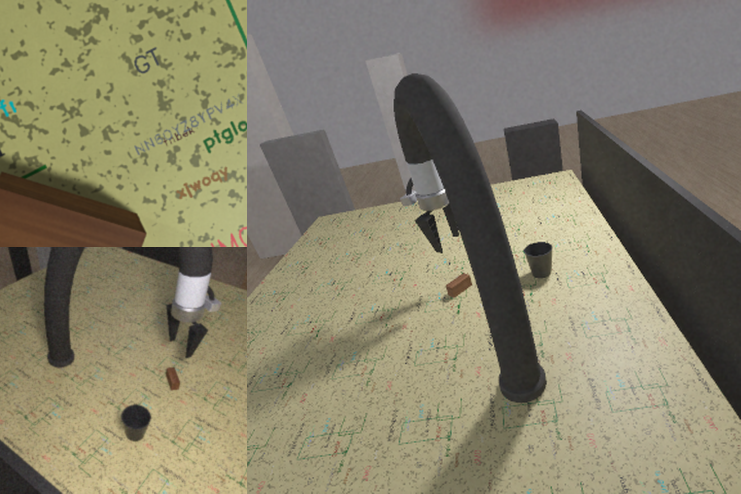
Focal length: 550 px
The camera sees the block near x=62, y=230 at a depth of 9 in.
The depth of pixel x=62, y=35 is 10 in.
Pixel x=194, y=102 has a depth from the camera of 10 in.
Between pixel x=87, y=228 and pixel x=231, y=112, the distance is 3 in.
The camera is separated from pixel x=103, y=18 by 10 in.
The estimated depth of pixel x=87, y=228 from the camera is 9 in.
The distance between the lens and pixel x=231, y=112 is 10 in.
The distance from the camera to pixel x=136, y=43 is 10 in.
